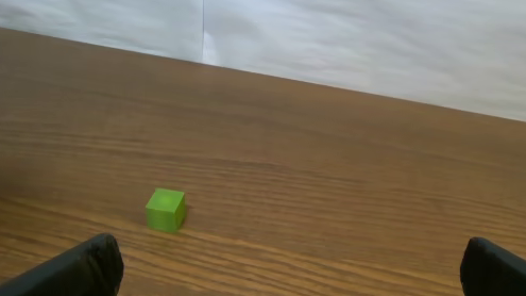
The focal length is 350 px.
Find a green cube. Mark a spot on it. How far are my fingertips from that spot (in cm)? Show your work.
Where the fingertips would meet: pixel (290, 255), depth ~ 9.9 cm
Green cube: pixel (167, 201), depth ~ 31.2 cm
Forward = object depth - fingertip depth = 31.2 - 9.9 = 21.3 cm
Right of the fingertips ~ -11.0 cm
Down from the fingertips ~ 1.7 cm
Distance = sqrt(forward**2 + right**2 + down**2) = sqrt(21.3**2 + (-11.0)**2 + 1.7**2) = 24.0 cm
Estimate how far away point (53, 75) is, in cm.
52.7
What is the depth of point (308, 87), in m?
0.620
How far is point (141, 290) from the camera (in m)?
0.261
